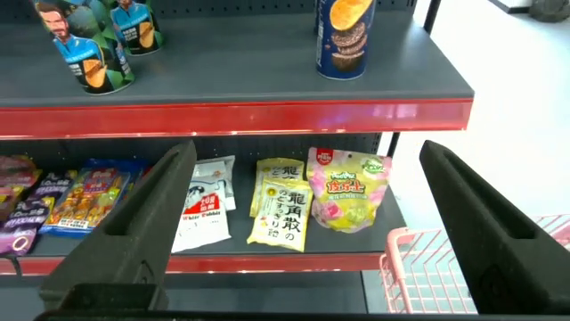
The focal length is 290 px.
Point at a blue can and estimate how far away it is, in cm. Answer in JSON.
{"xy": [343, 36], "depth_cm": 35.0}
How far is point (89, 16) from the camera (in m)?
0.33
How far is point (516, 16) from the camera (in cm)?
253.1
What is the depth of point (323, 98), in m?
0.37
